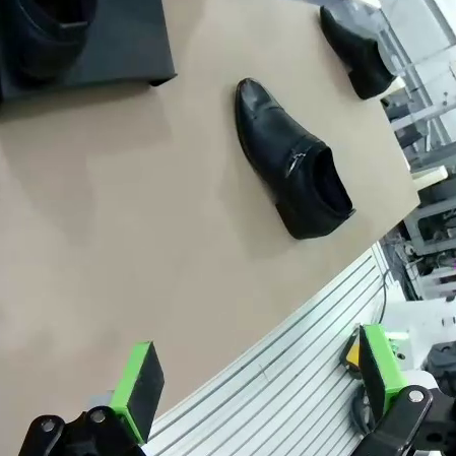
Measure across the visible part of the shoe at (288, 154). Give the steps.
Physical span ≈ 10.4 cm
Edge pixels: (257, 173), (317, 139)
Span in the image = √((317 − 257)² + (173 − 139)²) = 69 px
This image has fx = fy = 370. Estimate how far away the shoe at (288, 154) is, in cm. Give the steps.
Depth = focal length × physical span ÷ span in the image = 370 × 10.4 ÷ 69 = 55.8 cm
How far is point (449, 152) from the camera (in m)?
2.429
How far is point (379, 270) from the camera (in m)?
0.969
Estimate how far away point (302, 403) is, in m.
0.697
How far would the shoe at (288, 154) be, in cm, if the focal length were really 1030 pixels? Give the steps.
Depth = focal length × physical span ÷ span in the image = 1030 × 10.4 ÷ 69 = 155.2 cm
